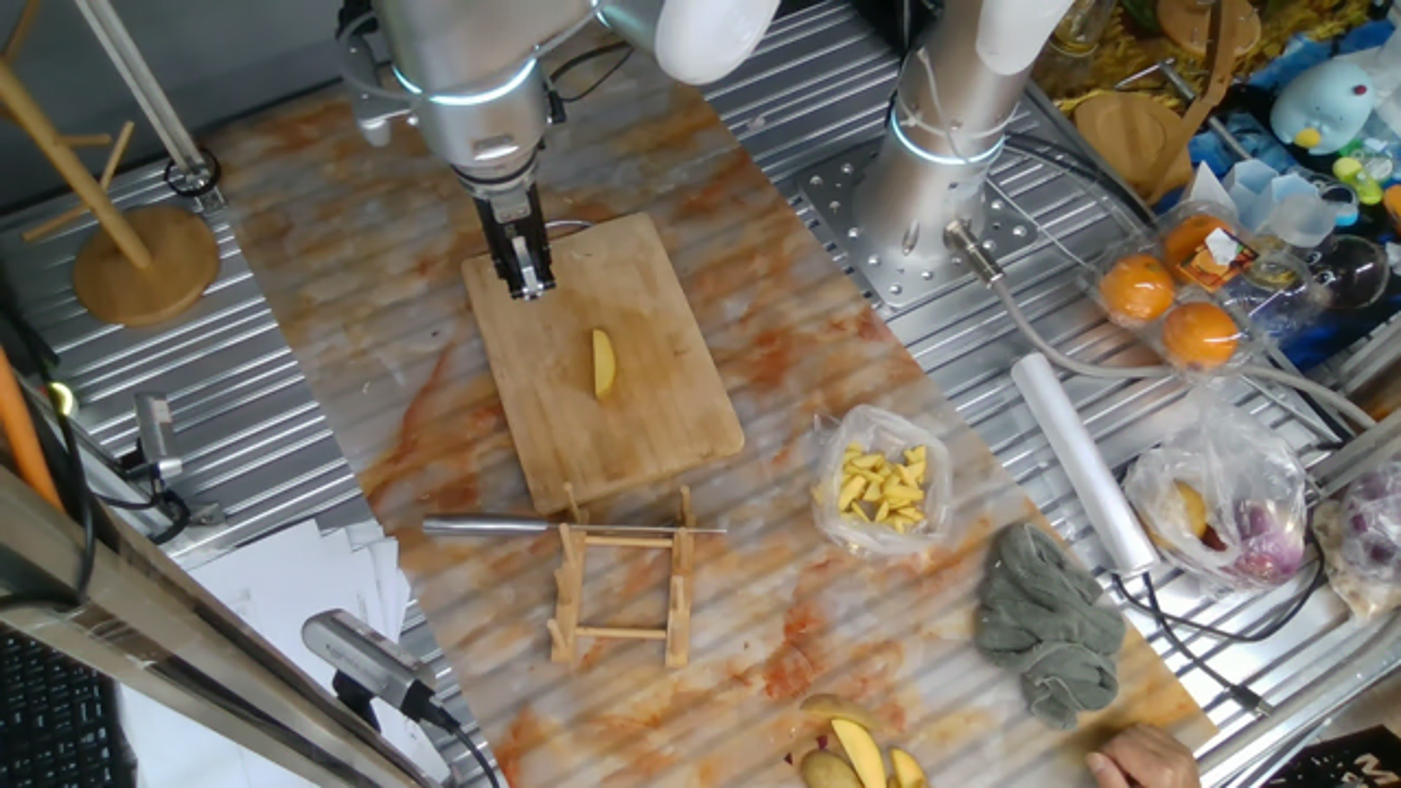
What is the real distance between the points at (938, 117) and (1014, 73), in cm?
8.7
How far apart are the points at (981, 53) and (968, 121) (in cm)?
9.1
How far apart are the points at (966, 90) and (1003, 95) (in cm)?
4.1
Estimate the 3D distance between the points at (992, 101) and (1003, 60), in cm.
5.8
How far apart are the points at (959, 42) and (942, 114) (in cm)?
8.9
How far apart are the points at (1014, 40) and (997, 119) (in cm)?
11.7
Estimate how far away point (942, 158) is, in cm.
108.1
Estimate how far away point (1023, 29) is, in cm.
91.7
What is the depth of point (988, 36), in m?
0.922
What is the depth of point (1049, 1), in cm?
90.2
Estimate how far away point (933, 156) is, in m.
1.082
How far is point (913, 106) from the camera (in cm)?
105.2
